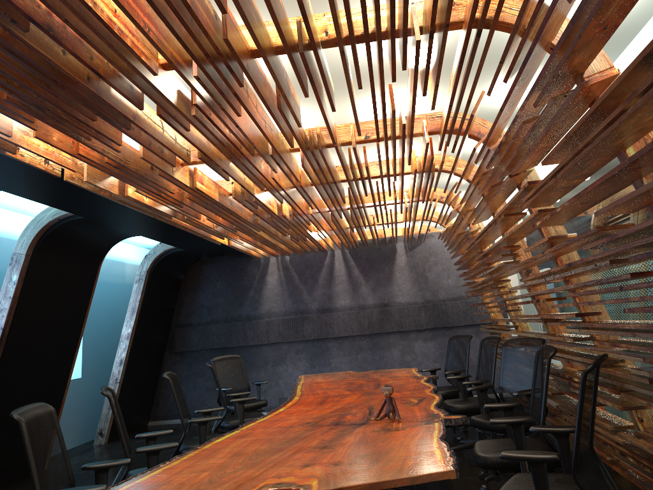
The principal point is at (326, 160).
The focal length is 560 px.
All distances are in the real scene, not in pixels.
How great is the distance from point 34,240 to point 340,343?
19.7 feet

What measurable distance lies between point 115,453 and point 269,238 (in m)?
3.83

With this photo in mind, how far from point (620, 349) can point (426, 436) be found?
5.00ft

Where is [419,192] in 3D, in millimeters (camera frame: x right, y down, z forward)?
(1093, 366, 6540)

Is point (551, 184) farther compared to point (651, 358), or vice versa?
point (551, 184)

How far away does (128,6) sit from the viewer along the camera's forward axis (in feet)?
8.11

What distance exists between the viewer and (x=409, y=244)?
36.1 feet

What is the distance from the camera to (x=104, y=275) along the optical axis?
10700mm

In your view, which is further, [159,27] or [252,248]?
[252,248]

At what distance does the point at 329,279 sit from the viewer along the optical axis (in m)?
11.0

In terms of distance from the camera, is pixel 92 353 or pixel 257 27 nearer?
pixel 257 27

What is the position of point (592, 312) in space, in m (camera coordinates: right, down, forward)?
(1.91, 1.09, 4.02)

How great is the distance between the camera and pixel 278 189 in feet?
19.4

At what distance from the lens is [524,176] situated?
4.53 meters

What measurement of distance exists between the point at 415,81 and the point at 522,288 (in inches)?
126

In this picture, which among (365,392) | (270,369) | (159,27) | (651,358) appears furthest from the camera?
(270,369)

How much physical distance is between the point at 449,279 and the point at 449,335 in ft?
3.38

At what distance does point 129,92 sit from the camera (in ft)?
11.0

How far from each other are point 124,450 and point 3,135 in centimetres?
234

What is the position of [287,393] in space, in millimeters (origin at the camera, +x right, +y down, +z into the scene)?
(-738, 4383, 10530)

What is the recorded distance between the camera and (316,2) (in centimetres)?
370

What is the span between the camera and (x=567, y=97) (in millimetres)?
2833

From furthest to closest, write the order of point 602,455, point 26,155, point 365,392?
1. point 365,392
2. point 602,455
3. point 26,155
